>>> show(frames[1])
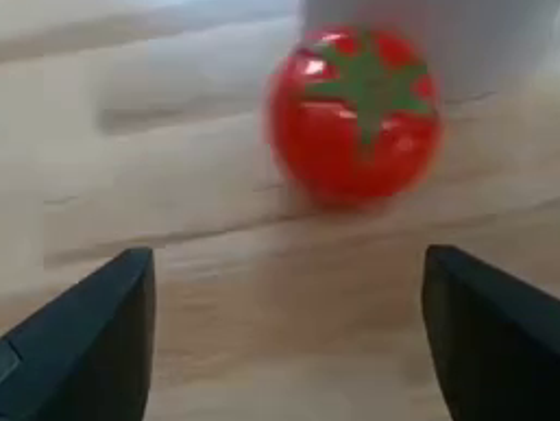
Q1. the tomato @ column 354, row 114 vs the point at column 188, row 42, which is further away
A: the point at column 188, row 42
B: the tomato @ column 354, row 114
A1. A

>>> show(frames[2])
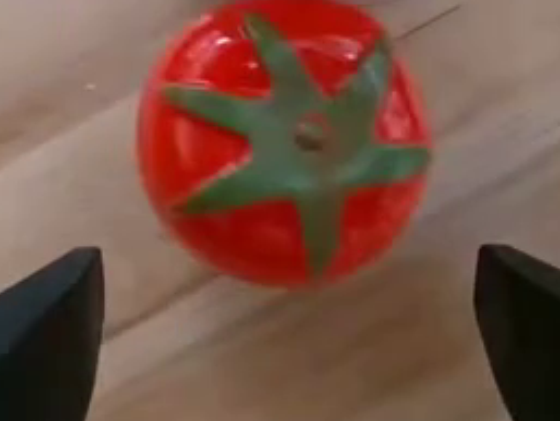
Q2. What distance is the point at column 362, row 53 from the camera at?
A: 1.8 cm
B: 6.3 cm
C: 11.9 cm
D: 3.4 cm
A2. C

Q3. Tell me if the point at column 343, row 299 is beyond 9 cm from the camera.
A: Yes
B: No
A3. A

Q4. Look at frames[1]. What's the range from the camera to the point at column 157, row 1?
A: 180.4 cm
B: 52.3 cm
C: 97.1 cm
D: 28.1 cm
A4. D

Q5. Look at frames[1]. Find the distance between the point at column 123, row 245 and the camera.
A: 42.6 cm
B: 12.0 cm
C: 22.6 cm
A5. C

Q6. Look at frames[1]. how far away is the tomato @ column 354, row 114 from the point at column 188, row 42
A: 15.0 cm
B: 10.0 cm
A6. B

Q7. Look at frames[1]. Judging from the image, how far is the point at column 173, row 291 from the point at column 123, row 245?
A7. 2.3 cm

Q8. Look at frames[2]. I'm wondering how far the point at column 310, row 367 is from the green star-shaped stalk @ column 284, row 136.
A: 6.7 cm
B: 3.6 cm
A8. A

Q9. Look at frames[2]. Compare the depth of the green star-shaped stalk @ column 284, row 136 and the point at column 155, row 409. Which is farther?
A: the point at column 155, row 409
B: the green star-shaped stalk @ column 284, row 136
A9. A

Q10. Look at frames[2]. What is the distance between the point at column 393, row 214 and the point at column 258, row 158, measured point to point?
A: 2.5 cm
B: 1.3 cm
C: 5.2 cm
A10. A

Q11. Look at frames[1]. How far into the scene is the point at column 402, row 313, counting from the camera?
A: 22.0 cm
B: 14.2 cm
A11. A

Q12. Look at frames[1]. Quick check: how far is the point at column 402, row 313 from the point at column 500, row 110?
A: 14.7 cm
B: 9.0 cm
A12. B

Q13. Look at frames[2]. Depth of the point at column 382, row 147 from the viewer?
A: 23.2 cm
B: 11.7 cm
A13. B

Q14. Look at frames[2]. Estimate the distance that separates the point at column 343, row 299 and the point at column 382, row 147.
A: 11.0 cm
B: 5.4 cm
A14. B

